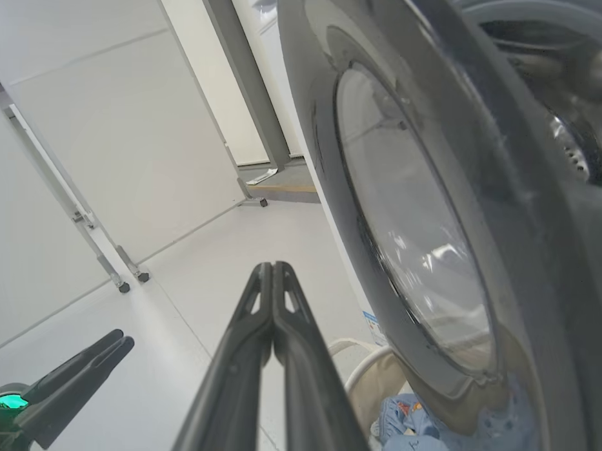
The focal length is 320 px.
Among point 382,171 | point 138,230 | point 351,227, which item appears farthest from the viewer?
point 138,230

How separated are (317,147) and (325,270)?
77.7cm

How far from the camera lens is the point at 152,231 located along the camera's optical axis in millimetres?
2125

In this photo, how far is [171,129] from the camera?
6.784 feet

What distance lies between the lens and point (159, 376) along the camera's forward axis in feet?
3.133

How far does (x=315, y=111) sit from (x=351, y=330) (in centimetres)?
63.8

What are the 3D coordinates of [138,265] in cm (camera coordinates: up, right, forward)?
(-26.3, -107.3, 201.8)

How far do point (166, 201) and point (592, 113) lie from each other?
2.232 m

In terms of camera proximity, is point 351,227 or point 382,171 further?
point 351,227

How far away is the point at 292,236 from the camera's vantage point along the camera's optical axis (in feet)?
5.261

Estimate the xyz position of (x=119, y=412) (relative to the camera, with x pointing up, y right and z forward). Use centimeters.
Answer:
(-54.5, -52.7, 87.4)

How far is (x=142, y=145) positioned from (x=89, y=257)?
785mm

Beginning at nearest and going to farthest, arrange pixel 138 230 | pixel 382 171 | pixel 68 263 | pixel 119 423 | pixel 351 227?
pixel 382 171 → pixel 351 227 → pixel 119 423 → pixel 68 263 → pixel 138 230

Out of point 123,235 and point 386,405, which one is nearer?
point 386,405

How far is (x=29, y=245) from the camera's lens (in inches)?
63.19

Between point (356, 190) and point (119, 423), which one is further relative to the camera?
point (119, 423)

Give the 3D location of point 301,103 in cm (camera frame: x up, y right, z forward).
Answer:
(17.8, 0.0, 46.6)

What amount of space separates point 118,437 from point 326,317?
64.4cm

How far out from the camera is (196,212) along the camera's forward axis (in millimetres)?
2259

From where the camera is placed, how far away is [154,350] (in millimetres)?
1092

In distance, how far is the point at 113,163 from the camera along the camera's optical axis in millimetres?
1927

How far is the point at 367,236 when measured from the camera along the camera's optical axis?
525mm

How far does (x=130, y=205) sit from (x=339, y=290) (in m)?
1.608
